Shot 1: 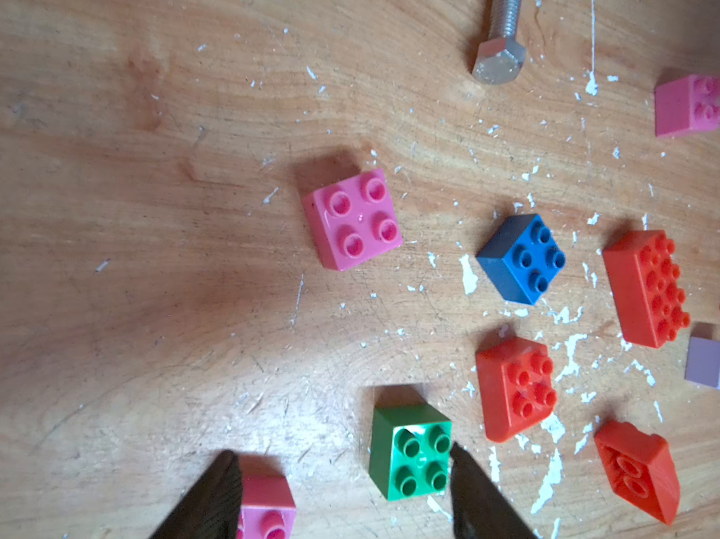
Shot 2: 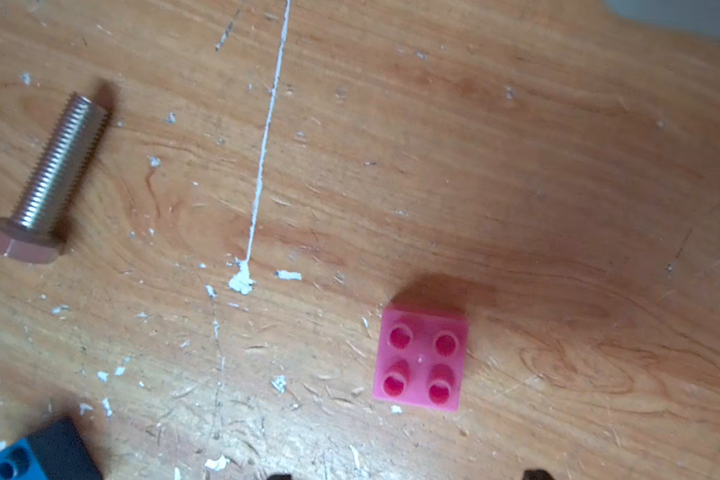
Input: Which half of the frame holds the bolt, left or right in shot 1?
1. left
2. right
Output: 2
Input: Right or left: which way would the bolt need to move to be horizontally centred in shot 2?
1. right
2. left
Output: 1
